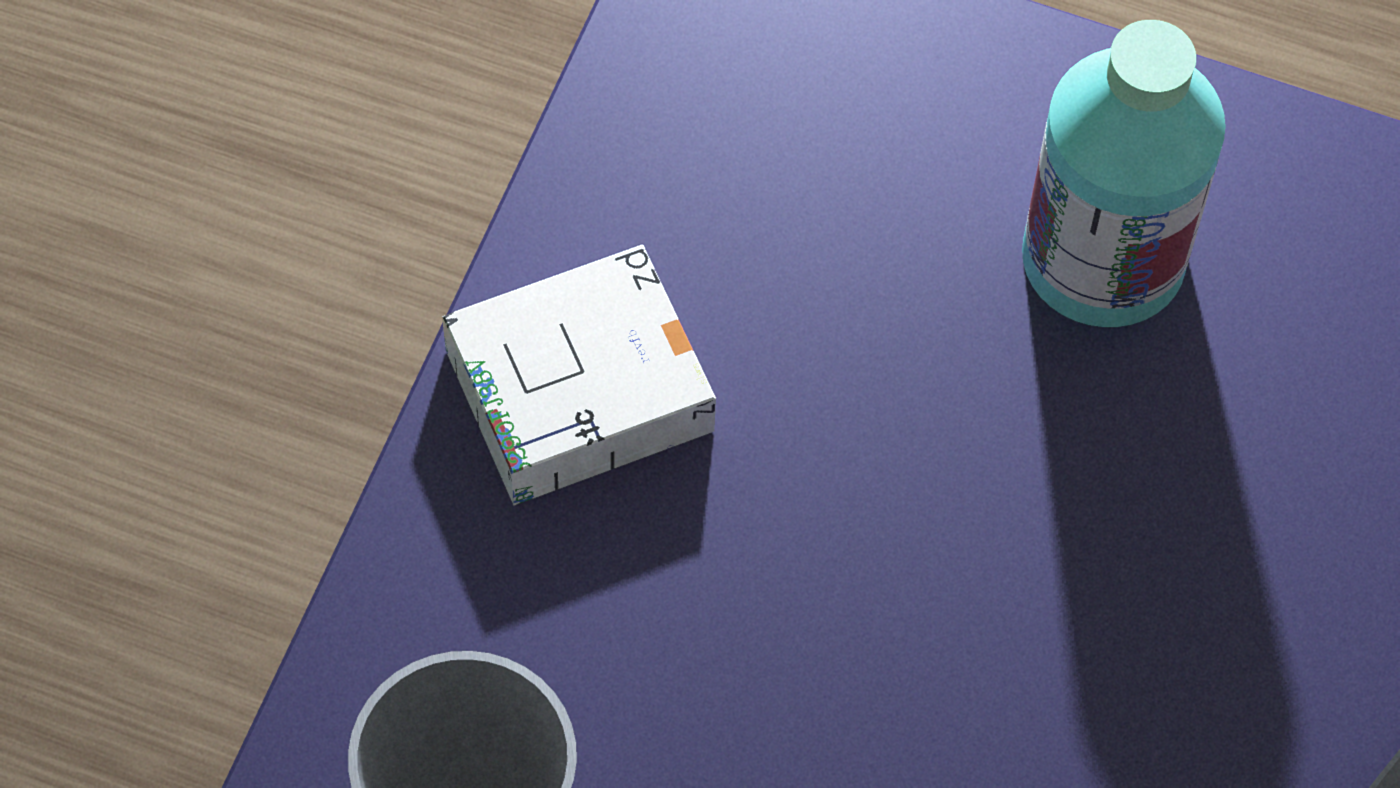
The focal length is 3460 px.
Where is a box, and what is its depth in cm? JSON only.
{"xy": [579, 374], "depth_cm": 128.2}
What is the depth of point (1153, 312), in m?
1.328
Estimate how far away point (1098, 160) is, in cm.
123.8
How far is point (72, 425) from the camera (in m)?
1.987
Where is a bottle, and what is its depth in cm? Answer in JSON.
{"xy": [1123, 178], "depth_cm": 123.7}
